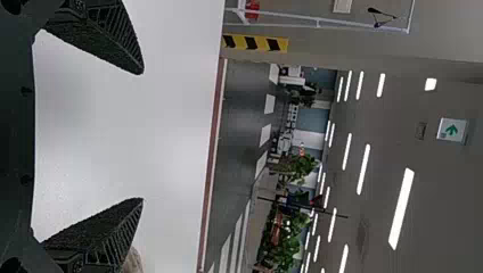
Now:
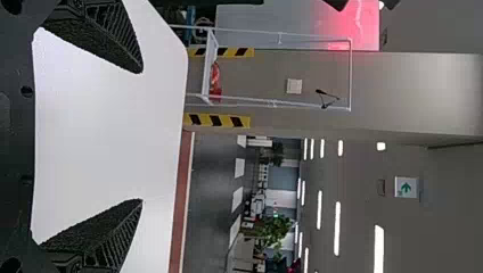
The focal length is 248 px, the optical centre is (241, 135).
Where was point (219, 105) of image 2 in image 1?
[255, 24]
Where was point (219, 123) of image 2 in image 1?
[254, 46]
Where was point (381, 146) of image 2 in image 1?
[430, 84]
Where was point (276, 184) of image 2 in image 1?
[304, 125]
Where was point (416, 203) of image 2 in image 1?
[459, 146]
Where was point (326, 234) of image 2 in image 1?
[350, 175]
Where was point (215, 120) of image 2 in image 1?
[251, 42]
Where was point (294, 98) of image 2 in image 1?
[342, 17]
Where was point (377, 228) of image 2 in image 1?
[407, 170]
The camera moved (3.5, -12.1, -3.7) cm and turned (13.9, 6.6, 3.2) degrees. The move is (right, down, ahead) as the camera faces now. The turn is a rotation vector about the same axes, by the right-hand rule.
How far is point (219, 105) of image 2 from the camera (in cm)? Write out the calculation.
In image 1: (255, 24)
Lens distortion: small
Without the rotation = (255, 24) rotated by (-13.9, -6.6, -3.2) degrees = (222, 90)
Disparity in y = 90 - 105 = -15 px
Pixels from centre = 90 - 135 = -45 px
Depth = (focal length * move down - pixels from centre * move ahead) / disparity = (248 * (-12.1) - (-45) * (-3.7)) / (-15) = (-3000.8 - 166.5) / (-15) = -3167.3 / (-15) = 211.2 cm
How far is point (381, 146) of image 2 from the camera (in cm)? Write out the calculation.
In image 1: (430, 84)
Lens distortion: small
Without the rotation = (430, 84) rotated by (-13.9, -6.6, -3.2) degrees = (383, 138)
Disparity in y = 138 - 146 = -8 px, too small to triangulate
Estimated depth ~ 383.4 cm
